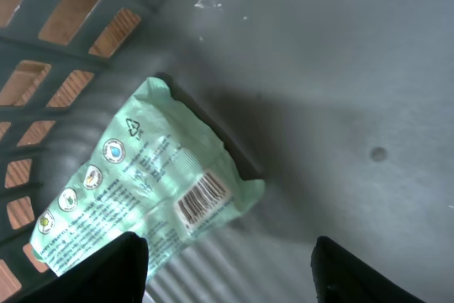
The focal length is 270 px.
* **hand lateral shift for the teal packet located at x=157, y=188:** 0.034 m left
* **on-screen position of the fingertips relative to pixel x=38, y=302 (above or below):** above
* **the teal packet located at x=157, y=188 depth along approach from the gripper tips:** 0.045 m
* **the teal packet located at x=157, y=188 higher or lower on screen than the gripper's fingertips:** higher
